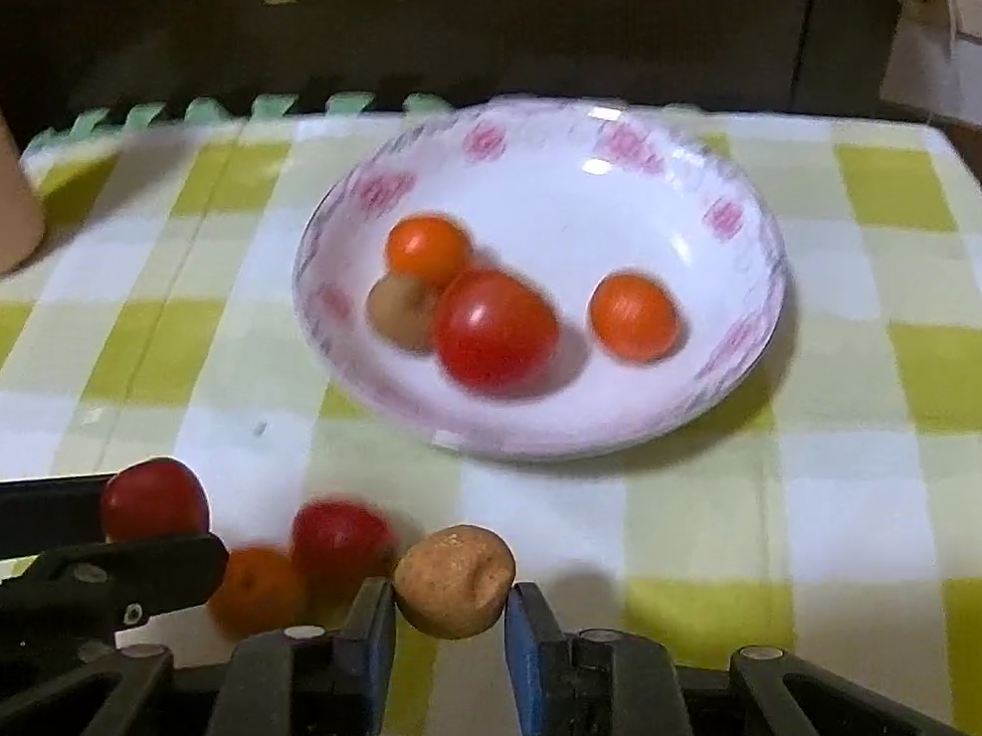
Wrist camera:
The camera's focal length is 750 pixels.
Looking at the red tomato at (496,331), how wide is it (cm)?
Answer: 4.1
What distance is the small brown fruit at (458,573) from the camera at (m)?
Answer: 0.139
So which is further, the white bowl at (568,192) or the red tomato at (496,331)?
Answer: white bowl
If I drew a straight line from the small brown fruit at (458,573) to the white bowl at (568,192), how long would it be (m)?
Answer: 0.220
